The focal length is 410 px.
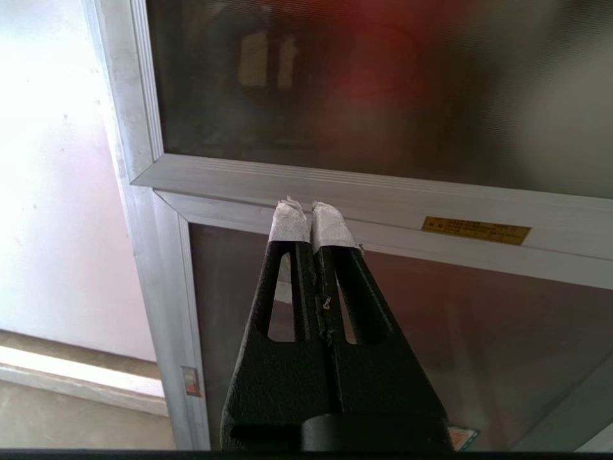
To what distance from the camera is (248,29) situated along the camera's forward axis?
0.298 m

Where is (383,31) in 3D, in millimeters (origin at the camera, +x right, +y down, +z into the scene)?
(53, -140, 294)

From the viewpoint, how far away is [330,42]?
302mm

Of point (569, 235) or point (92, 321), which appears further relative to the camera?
point (92, 321)

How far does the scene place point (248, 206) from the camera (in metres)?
0.395

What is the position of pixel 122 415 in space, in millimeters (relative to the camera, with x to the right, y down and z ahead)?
(-516, 518, 1099)

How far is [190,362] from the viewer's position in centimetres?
57.9

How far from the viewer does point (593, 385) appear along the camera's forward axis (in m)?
0.500

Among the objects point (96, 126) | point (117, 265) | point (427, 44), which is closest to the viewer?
point (427, 44)

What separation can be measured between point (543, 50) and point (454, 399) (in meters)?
0.449

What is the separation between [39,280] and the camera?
86.9cm

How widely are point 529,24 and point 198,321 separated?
450mm

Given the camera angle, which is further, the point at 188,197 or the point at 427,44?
the point at 188,197

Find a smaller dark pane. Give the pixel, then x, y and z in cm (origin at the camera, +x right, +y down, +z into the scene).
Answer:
[502, 331], at (21.1, 11.1, 46.4)

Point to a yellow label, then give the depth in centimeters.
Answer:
(475,230), 37.9 centimeters

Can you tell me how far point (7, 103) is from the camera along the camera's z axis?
0.600 metres

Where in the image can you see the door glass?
(373, 83)

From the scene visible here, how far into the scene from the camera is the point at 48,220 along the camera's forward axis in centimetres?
74.8

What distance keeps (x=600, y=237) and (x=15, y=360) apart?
1295mm

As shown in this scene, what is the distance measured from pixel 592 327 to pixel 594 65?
273 mm
